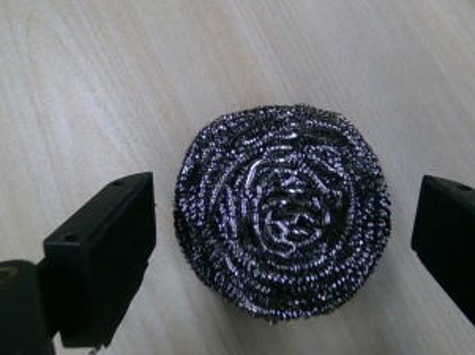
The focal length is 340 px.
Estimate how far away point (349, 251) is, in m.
0.088
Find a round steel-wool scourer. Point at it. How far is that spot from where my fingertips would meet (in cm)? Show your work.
Where the fingertips would meet: at (277, 185), depth ≈ 11.2 cm
Round steel-wool scourer: at (281, 202), depth ≈ 8.6 cm
Ahead = object depth − fingertip depth = 8.6 − 11.2 = -2.6 cm
Right of the fingertips ≈ -0.1 cm
Down from the fingertips ≈ 0.3 cm
Straight-line distance = √(ahead² + right² + down²) = √((-2.6)² + (-0.1)² + 0.3²) = 2.6 cm
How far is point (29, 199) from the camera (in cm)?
12.6
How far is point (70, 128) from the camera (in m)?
0.128
